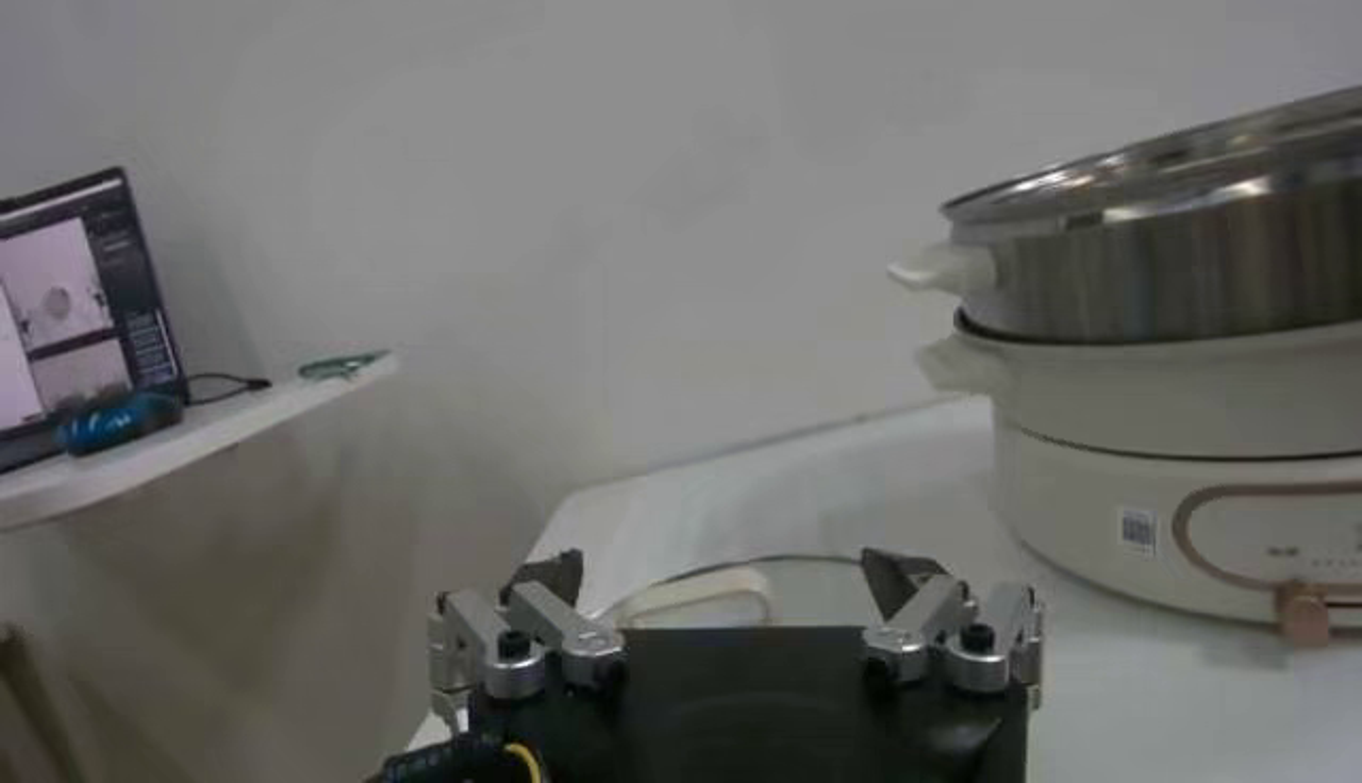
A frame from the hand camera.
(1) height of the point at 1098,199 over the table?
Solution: 21.4 centimetres
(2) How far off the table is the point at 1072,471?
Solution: 7.7 centimetres
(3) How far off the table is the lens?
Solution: 25.2 centimetres
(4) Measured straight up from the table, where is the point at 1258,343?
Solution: 14.7 centimetres
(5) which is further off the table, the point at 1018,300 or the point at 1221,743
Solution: the point at 1018,300
